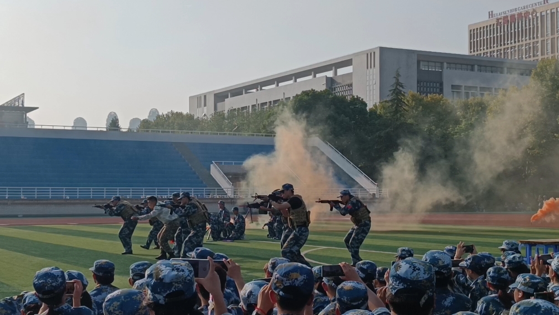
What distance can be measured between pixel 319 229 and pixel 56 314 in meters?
25.8

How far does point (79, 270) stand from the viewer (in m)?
14.4

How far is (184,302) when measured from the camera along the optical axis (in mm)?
3628

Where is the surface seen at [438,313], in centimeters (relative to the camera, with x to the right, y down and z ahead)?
(123, 121, 518)

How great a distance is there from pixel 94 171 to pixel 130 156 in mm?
4557

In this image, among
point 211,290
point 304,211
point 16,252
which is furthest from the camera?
point 16,252

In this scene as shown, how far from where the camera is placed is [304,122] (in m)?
64.8

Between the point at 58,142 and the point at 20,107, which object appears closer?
the point at 58,142

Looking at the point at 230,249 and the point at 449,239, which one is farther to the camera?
the point at 449,239

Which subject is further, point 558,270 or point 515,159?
point 515,159

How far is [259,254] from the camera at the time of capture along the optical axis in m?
18.7

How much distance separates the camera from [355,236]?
1499cm

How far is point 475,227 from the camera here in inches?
1248

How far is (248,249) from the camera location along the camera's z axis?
792 inches

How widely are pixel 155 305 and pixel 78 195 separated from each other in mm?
42215

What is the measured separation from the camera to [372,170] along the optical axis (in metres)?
60.2

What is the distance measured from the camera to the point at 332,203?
16.1m

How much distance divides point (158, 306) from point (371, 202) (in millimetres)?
44642

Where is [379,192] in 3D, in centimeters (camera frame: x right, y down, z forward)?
(748, 265, 5010)

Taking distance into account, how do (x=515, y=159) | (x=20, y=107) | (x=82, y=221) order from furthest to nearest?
(x=20, y=107)
(x=515, y=159)
(x=82, y=221)

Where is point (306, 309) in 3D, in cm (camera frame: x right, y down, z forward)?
(17, 97, 427)

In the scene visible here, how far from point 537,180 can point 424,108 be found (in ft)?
68.3

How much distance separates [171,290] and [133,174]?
48957mm
